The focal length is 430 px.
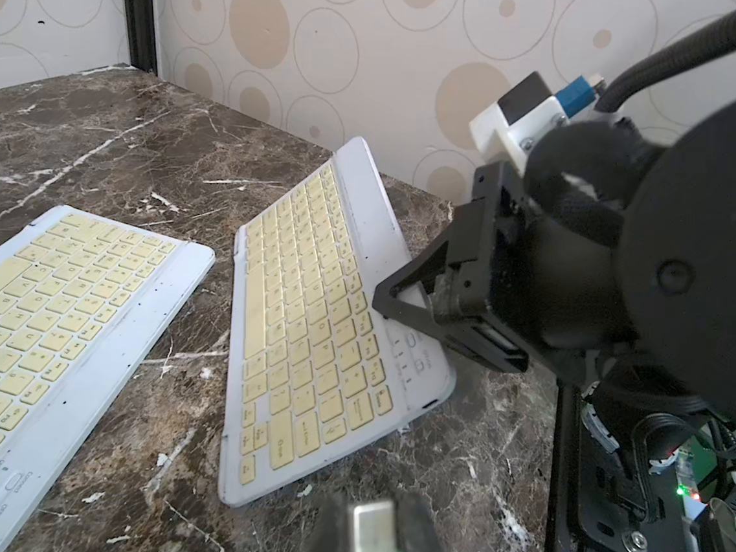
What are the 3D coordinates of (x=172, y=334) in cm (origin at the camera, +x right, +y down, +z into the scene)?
(-14.4, 4.0, 32.2)

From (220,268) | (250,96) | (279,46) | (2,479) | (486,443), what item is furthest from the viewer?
(250,96)

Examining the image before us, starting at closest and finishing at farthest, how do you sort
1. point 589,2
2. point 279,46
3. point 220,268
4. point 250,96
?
point 220,268
point 589,2
point 279,46
point 250,96

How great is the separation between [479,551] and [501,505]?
0.111 feet

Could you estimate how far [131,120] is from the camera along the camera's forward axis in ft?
1.784

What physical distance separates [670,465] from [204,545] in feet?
1.046

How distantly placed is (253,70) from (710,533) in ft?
2.378

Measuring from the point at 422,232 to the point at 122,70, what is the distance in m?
0.518

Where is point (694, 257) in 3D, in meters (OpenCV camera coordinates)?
(0.061, -0.003, 0.081)

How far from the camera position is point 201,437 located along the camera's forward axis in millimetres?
269

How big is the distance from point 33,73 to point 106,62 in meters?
0.116

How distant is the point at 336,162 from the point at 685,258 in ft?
1.069

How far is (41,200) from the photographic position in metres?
0.400

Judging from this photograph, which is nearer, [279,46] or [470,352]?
[470,352]

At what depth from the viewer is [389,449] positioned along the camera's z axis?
29.4 centimetres

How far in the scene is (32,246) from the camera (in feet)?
1.141

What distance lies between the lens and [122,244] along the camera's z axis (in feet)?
1.220

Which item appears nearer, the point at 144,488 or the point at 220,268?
the point at 144,488

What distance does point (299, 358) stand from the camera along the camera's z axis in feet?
0.908

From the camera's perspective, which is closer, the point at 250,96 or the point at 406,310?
the point at 406,310

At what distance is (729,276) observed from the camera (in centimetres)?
7.8

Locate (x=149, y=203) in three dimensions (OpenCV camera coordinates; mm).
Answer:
(-216, -67, 430)

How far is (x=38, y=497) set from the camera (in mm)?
226
